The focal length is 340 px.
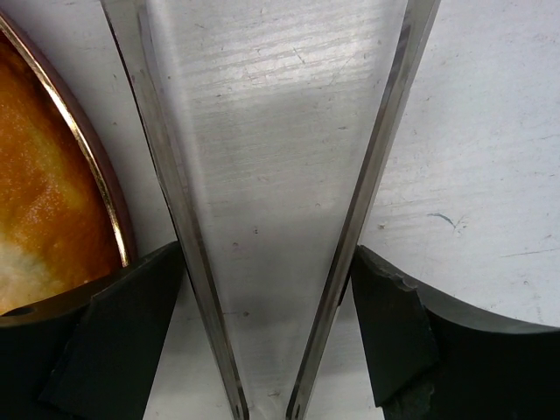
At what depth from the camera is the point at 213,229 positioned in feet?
0.484

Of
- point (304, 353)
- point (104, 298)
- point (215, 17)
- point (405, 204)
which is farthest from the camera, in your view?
point (304, 353)

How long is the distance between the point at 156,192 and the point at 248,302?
0.209ft

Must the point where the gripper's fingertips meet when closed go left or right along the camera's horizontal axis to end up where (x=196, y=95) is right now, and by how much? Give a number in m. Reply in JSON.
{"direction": "left", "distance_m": 0.026}

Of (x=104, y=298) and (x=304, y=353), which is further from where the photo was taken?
(x=304, y=353)

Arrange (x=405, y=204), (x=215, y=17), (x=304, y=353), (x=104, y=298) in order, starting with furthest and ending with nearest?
(x=304, y=353)
(x=405, y=204)
(x=215, y=17)
(x=104, y=298)

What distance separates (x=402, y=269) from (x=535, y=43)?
0.100m

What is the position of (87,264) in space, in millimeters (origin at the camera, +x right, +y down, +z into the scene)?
(-78, 20, 138)

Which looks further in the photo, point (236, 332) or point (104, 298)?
point (236, 332)

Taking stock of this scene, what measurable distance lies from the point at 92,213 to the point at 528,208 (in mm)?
179

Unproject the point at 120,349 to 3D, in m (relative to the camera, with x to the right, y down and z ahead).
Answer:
(-0.044, 0.037, 0.093)

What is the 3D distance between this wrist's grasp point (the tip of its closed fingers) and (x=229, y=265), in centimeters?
1.8

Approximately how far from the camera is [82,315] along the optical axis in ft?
0.251

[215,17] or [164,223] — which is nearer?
[215,17]

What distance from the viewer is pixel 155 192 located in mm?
142

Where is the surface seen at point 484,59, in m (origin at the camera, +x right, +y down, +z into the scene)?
(0.076, -0.059, 0.127)

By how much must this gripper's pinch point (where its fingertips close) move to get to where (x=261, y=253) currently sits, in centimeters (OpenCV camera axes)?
(-0.2, 0.0, 0.1)

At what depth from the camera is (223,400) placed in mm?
175

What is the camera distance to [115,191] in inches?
4.90

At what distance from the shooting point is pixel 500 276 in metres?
0.154

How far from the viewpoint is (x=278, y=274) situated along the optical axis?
154 mm

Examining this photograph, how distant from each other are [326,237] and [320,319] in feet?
0.135

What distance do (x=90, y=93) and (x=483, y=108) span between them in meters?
0.152

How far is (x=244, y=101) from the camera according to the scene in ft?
0.433

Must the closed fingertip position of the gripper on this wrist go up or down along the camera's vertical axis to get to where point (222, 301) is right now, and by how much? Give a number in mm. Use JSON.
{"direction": "down", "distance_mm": 23}

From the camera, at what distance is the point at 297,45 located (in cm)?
12.6

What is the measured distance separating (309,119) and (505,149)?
0.080m
